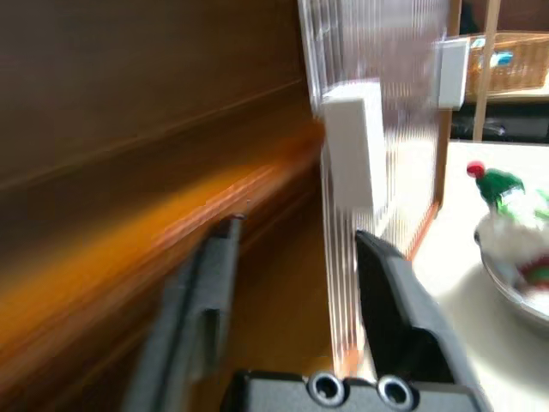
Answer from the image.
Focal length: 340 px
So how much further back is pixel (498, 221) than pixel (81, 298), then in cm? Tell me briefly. 19.5 cm farther.
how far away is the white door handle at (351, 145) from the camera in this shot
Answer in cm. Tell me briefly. Maybe 13.4 cm.
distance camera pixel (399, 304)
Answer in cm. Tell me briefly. The depth is 7.6 cm.
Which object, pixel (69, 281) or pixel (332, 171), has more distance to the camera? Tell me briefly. Pixel (332, 171) is further.
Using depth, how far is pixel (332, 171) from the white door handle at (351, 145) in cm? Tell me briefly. Straight line: 1.3 cm.
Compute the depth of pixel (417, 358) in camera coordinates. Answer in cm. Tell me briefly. 7.3 cm or so.
